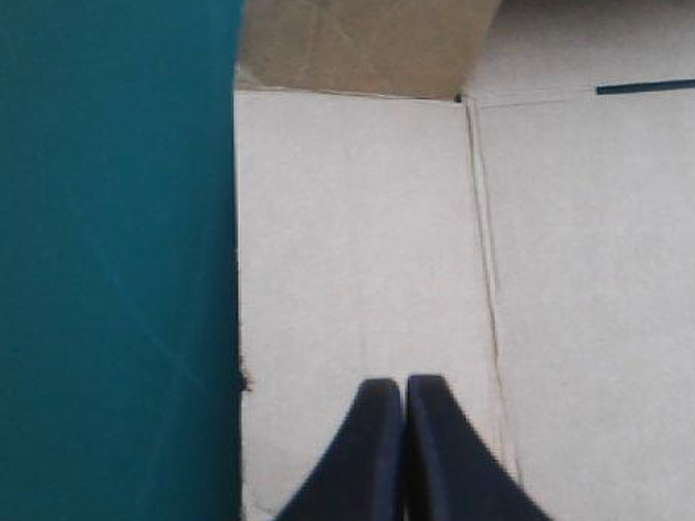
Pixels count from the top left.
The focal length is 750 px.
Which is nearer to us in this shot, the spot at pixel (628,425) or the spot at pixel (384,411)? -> The spot at pixel (384,411) is closer to the camera.
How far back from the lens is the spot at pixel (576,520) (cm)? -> 28.0 cm.
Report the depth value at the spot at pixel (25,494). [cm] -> Maybe 29.9 cm.
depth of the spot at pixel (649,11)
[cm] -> Looks like 32.2 cm.
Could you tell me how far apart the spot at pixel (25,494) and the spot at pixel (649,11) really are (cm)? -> Just about 32.2 cm.
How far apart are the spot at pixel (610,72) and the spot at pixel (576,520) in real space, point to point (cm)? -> Around 18.3 cm, point to point.
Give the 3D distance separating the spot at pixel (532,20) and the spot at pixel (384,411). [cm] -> roughly 26.8 cm
